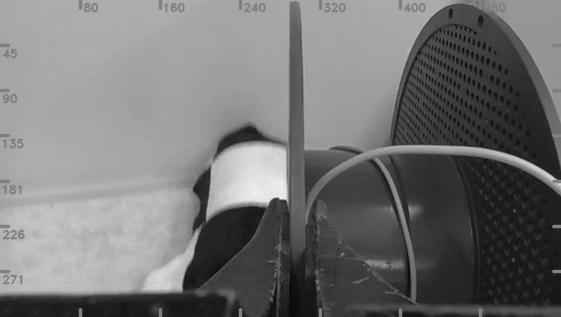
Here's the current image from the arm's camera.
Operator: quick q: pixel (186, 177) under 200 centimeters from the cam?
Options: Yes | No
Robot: Yes
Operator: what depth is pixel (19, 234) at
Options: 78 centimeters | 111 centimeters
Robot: 78 centimeters
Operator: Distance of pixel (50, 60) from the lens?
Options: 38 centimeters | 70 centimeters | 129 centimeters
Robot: 70 centimeters
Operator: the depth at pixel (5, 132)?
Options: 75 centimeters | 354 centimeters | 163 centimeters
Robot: 75 centimeters
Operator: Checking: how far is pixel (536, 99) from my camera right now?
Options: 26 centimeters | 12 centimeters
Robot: 12 centimeters
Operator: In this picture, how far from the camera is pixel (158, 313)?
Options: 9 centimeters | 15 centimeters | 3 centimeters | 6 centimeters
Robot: 3 centimeters
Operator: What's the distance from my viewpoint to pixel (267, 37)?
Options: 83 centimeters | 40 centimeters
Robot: 83 centimeters
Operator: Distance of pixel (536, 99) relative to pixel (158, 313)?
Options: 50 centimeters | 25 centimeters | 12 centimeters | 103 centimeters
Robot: 12 centimeters
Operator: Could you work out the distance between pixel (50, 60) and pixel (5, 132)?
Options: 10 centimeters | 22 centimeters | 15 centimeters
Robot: 15 centimeters
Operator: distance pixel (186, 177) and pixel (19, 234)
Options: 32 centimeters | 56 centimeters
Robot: 32 centimeters
